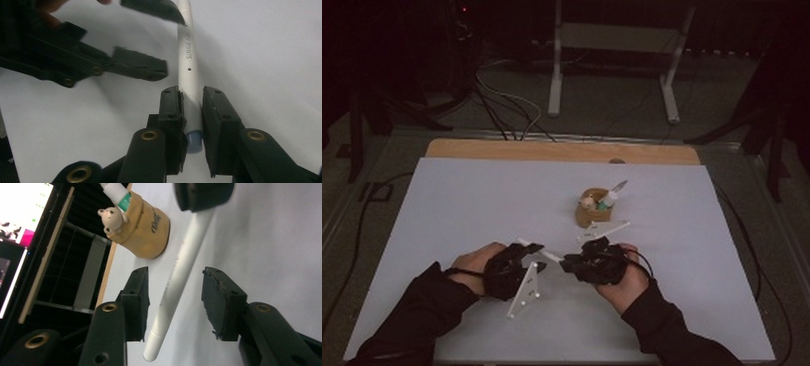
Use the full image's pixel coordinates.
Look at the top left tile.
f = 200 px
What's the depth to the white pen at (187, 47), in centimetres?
12.2 cm from the camera.
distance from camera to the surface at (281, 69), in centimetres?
Roughly 19.1 cm.
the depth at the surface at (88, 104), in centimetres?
The camera is 22.0 cm from the surface at (88, 104).
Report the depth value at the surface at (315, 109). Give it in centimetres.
The depth is 16.7 cm.
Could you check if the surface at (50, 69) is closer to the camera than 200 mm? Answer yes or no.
yes
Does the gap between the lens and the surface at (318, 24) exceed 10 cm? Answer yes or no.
yes
